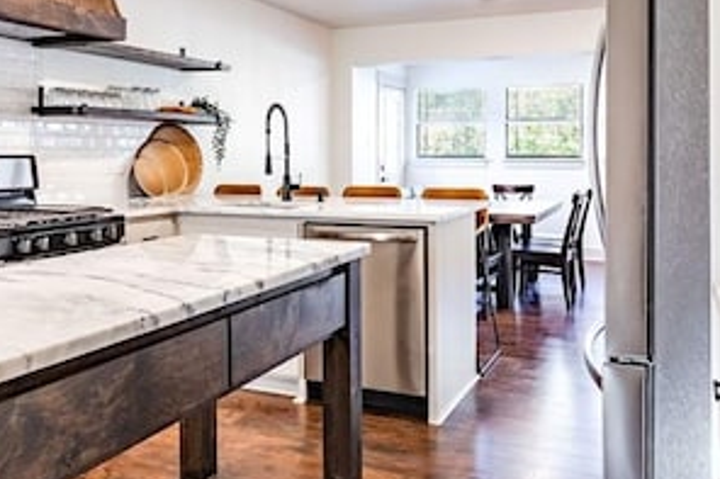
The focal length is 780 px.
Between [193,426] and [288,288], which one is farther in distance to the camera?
[193,426]

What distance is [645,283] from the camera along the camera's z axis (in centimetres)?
204

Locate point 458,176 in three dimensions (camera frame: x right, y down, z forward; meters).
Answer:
(1.20, -0.81, 9.74)

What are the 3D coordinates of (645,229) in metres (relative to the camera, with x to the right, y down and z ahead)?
(0.71, -0.03, 2.02)

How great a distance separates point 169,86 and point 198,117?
15.6 inches

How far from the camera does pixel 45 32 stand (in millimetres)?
3695

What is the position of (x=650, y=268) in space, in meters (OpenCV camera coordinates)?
(0.72, 0.06, 2.03)

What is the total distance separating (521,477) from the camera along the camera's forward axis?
10.4 feet

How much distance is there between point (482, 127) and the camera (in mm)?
9633

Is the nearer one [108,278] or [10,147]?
[108,278]

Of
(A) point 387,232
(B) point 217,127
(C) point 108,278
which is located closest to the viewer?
(C) point 108,278

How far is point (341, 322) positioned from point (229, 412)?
164cm

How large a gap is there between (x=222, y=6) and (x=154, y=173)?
5.29 feet

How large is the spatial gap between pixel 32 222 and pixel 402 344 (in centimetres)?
178

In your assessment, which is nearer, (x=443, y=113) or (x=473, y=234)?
(x=473, y=234)

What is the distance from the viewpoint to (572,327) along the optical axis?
5739mm

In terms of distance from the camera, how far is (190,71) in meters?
5.56

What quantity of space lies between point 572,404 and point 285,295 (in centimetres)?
239

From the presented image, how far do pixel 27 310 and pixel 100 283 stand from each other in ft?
0.94

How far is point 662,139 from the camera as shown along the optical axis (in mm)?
1958

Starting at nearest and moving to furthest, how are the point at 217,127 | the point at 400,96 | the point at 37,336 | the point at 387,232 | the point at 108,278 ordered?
1. the point at 37,336
2. the point at 108,278
3. the point at 387,232
4. the point at 217,127
5. the point at 400,96

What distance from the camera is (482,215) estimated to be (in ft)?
18.2

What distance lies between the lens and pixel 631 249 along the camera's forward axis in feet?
6.70
